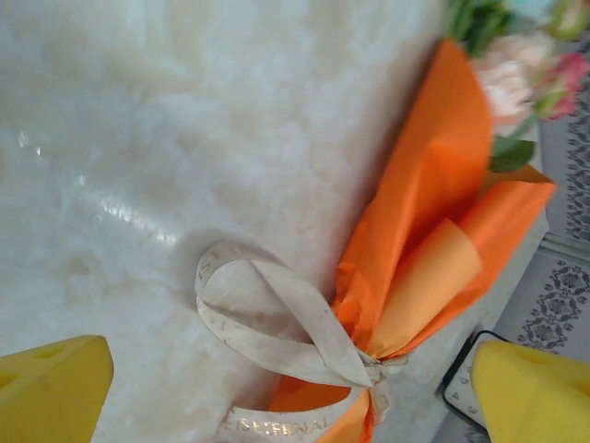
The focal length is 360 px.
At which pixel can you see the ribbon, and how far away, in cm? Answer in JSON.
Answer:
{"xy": [277, 324], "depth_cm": 28.5}

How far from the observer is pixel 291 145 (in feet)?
0.783

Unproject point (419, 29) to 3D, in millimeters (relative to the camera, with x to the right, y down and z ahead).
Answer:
(104, -154, 285)

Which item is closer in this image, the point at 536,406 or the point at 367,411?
the point at 536,406

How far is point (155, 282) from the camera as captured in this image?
206mm

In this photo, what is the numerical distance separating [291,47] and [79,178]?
0.139 metres

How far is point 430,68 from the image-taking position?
0.938ft

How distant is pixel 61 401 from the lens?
0.076 meters

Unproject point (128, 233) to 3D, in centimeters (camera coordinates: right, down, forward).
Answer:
(-8.3, 0.4, 18.7)

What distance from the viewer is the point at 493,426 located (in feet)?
0.285

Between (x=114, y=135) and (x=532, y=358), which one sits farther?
(x=114, y=135)

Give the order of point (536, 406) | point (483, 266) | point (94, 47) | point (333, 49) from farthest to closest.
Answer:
point (483, 266) > point (333, 49) > point (94, 47) > point (536, 406)

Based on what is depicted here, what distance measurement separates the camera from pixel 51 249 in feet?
0.544

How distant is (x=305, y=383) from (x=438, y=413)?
0.475m

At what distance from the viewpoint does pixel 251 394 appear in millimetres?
291

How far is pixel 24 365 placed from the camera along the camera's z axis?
0.248 feet

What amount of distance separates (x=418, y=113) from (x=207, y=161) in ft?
0.553

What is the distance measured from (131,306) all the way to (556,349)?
77.7 centimetres
